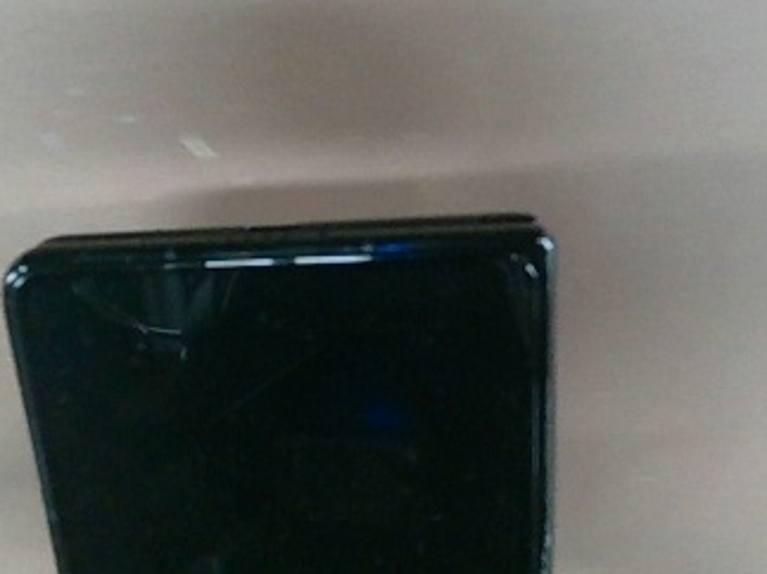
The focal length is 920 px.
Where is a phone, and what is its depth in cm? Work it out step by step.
Position in the image: (290, 421)
Opposite edges: (55, 549), (547, 549)
Apparent size = 547 - 55 = 492 px
Physical size ≈ 7.1 cm
Distance from the camera = focal length × physical size / apparent size = 920 × 7.1 / 492 = 13.3 cm
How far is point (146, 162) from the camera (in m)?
0.180
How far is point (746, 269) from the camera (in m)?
0.184
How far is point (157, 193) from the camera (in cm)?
18.2
